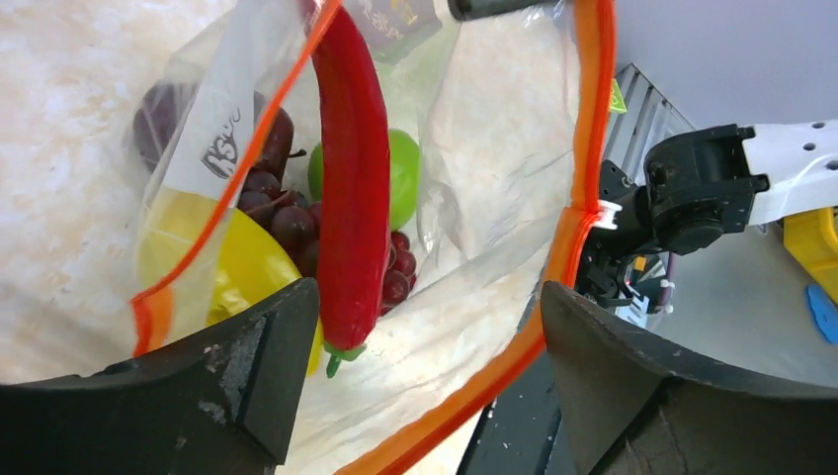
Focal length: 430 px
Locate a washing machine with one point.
I can't find the washing machine in this picture.
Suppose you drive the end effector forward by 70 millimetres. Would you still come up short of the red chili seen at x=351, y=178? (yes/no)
no
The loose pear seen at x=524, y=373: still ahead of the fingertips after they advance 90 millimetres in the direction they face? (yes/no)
I can't see the loose pear here.
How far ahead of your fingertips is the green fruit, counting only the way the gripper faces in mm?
about 134 millimetres
